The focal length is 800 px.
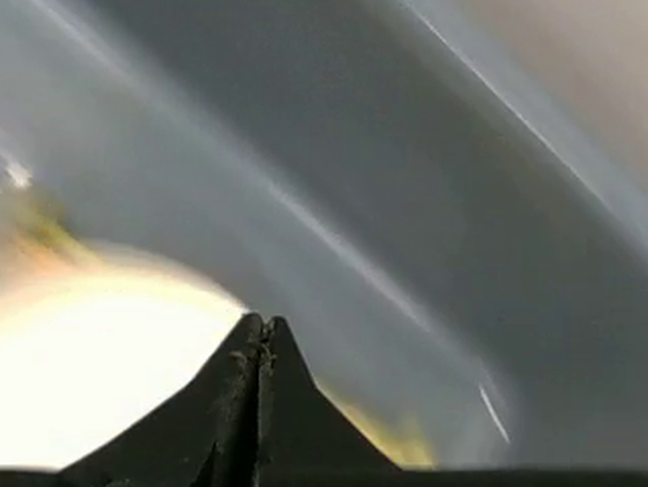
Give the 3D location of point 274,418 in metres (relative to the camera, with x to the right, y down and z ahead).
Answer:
(-0.006, 0.021, 0.095)

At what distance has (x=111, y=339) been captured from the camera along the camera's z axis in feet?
1.01

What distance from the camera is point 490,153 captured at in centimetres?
27.9

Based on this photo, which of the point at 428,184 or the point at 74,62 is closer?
the point at 428,184

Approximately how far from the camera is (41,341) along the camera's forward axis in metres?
0.30

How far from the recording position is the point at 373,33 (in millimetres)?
265

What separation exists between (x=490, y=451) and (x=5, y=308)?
9.02 inches

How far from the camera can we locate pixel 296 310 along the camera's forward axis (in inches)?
14.50

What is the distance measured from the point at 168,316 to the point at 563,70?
175 millimetres

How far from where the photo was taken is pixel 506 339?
37.1 centimetres

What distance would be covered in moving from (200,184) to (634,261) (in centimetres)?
18.3

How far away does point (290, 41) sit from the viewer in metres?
0.29

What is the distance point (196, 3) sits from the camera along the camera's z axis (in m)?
0.31

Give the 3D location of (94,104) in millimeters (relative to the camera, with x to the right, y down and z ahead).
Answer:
(-99, -60, 342)

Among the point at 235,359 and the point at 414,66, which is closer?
the point at 235,359

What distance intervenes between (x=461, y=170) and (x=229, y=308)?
4.54 inches

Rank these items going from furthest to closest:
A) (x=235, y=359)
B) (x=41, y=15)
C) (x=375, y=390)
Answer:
(x=375, y=390) > (x=41, y=15) > (x=235, y=359)

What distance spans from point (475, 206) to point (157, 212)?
0.14 m

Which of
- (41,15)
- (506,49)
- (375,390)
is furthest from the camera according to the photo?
(375,390)

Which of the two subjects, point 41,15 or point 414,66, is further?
point 41,15

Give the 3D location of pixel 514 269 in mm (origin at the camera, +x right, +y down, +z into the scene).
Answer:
(76, 11, 325)

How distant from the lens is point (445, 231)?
33.4cm

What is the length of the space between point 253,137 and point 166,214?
5.3 centimetres
